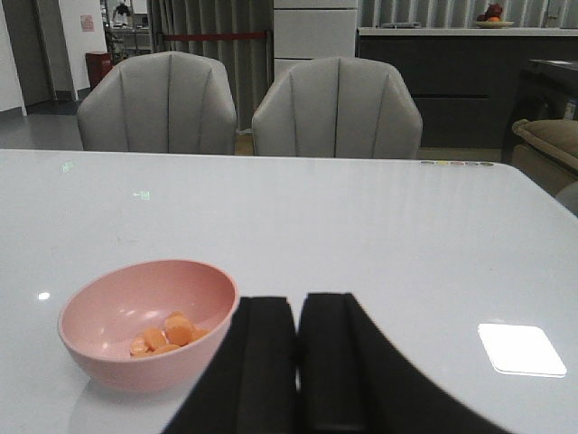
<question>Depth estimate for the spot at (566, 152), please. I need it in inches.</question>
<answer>About 52.2 in</answer>
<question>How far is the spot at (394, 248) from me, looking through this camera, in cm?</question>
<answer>About 55.9 cm</answer>
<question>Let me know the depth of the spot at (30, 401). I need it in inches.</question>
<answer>About 13.1 in</answer>
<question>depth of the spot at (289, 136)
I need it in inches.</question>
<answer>About 51.4 in</answer>
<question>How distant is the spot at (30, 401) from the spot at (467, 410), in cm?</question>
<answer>About 35.8 cm</answer>
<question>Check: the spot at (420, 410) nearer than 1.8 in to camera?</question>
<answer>No</answer>
